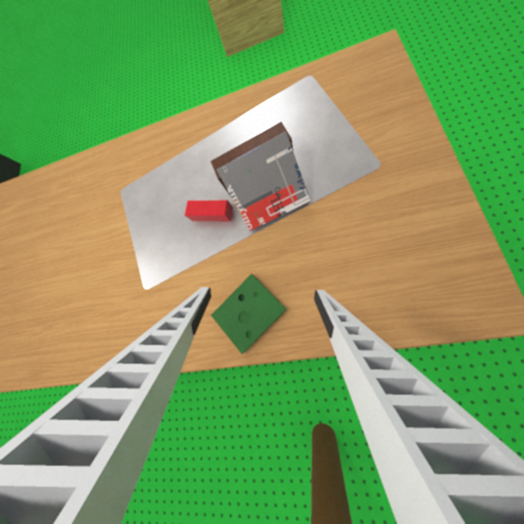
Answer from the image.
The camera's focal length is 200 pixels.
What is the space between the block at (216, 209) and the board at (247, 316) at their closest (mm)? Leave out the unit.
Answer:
105
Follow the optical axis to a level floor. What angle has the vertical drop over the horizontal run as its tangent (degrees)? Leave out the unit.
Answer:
71
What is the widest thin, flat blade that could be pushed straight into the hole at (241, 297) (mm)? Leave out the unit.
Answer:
11
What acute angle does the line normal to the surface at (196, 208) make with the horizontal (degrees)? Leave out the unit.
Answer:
90
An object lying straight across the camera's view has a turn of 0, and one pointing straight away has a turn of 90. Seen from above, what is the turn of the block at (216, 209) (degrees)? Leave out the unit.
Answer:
7
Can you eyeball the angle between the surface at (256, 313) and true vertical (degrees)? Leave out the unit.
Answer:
90
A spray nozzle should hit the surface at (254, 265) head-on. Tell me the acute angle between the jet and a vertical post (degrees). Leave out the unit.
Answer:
0
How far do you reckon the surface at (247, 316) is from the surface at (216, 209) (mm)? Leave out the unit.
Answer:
185
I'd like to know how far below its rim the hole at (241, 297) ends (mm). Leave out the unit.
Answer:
10
